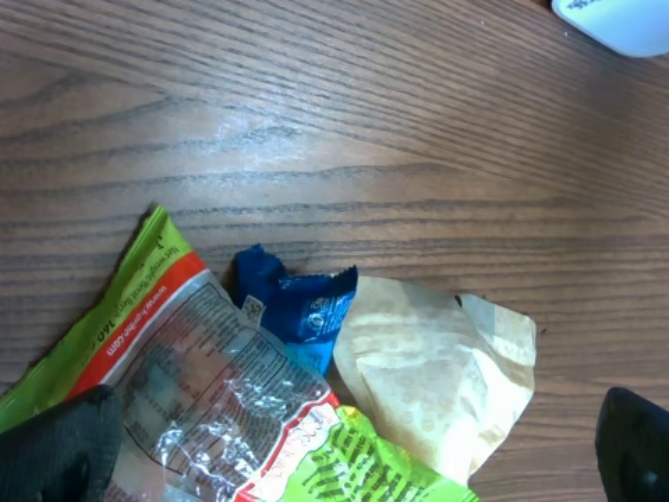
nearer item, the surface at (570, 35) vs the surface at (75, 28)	the surface at (75, 28)
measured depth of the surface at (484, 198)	0.252 meters
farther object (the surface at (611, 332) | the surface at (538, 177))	the surface at (611, 332)
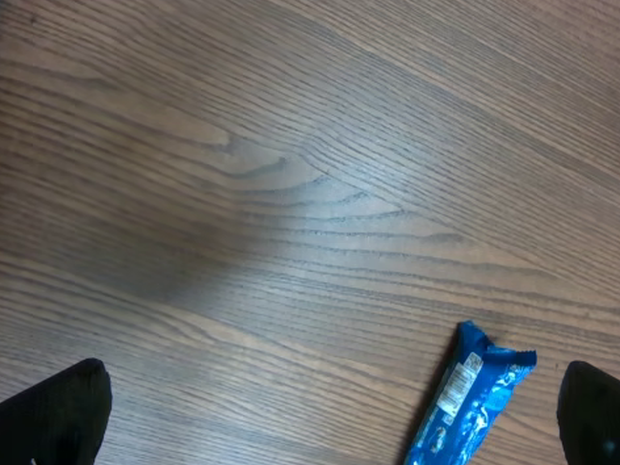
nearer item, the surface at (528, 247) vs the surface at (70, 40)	the surface at (70, 40)
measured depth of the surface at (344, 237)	0.307 meters
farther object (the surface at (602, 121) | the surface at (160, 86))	the surface at (602, 121)
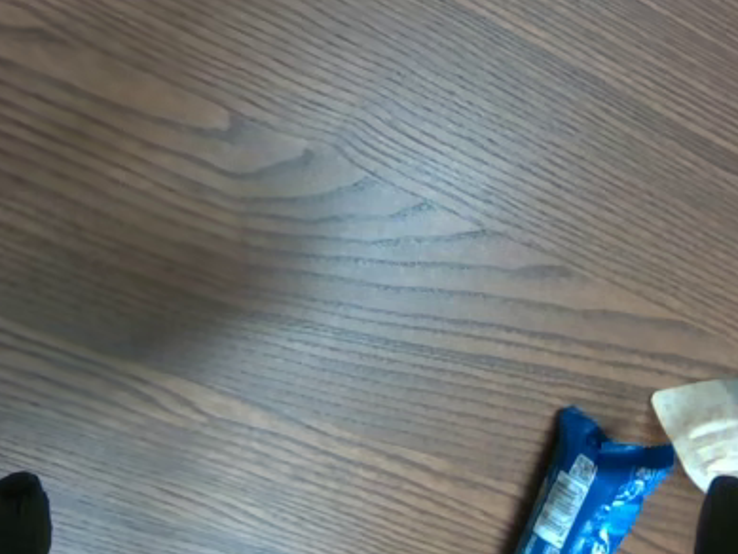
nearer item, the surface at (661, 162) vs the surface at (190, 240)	the surface at (190, 240)
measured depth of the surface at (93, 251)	0.274 meters
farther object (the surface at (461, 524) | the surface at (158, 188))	the surface at (461, 524)
